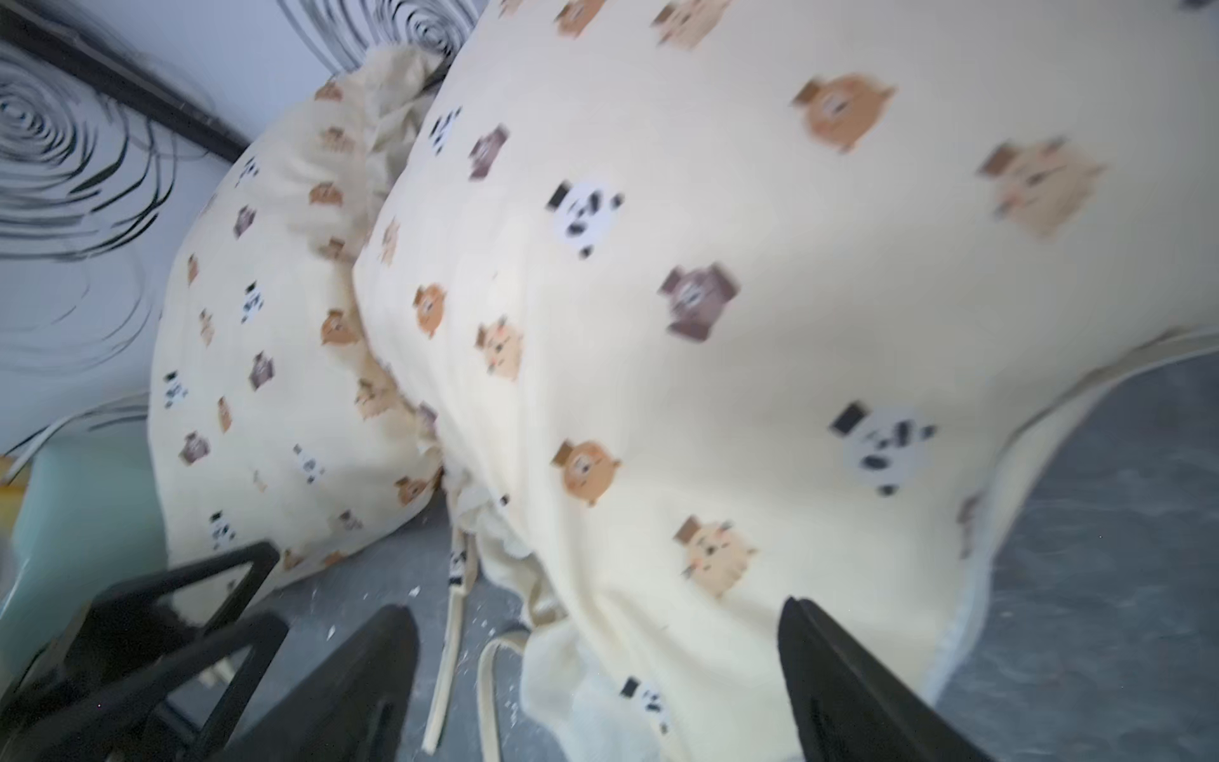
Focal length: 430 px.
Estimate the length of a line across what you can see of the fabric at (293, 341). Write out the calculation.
True span ≈ 43.3 cm
Endpoints: (293, 109), (294, 580)
Apparent span = √((294 - 293)² + (580 - 109)²) = 471 px
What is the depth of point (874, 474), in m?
0.155
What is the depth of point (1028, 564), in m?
0.187
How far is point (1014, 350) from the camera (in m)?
0.142
